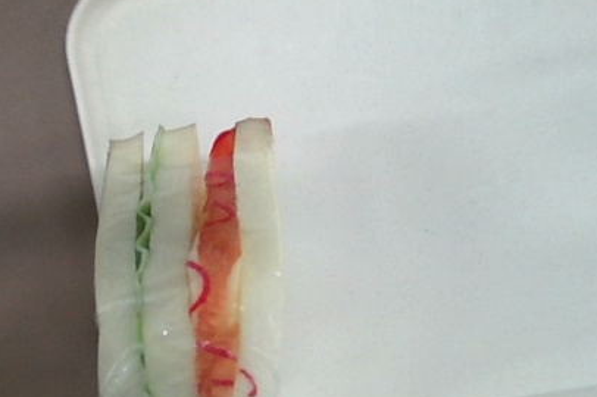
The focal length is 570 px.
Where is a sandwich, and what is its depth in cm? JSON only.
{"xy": [187, 333], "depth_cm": 10.8}
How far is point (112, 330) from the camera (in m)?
0.11
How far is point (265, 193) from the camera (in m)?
0.12
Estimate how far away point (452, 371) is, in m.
0.32
